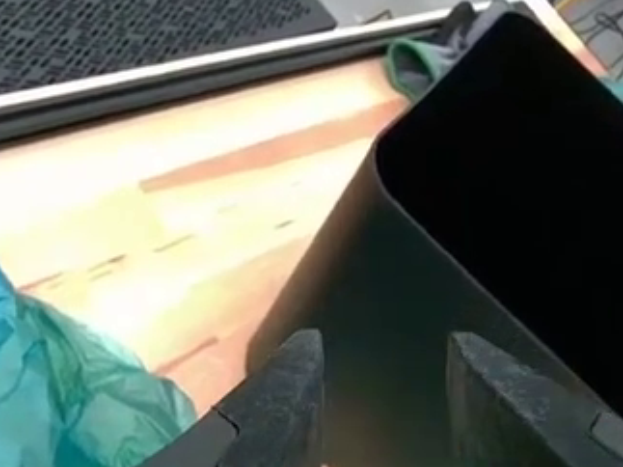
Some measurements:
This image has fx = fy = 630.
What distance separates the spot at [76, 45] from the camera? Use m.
Around 0.757 meters.
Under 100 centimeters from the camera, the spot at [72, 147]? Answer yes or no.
Yes
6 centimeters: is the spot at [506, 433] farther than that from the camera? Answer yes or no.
Yes
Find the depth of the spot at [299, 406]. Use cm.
7.5 centimeters or so.
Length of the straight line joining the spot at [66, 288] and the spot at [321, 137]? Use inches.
The distance is about 10.2 inches.
